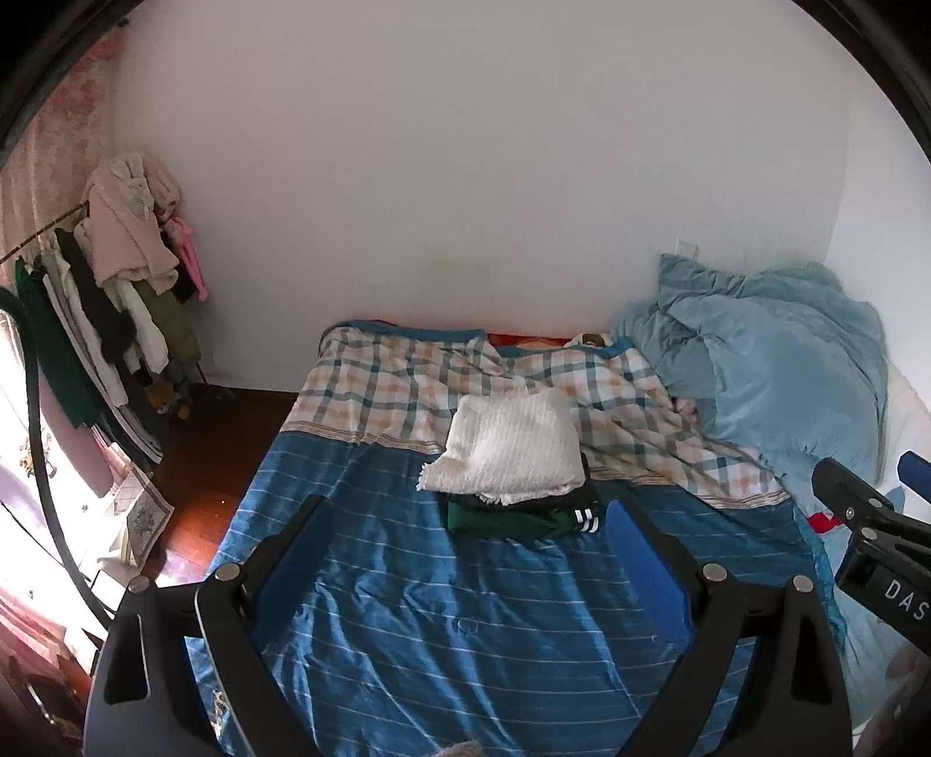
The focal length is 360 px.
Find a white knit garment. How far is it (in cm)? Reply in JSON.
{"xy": [512, 448], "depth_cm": 74.5}
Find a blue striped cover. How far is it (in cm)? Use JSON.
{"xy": [422, 642], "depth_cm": 53.6}
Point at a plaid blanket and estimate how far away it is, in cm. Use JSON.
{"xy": [383, 385], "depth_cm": 104.6}
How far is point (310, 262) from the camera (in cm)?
124.1
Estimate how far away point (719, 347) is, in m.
0.919
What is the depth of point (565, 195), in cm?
104.6
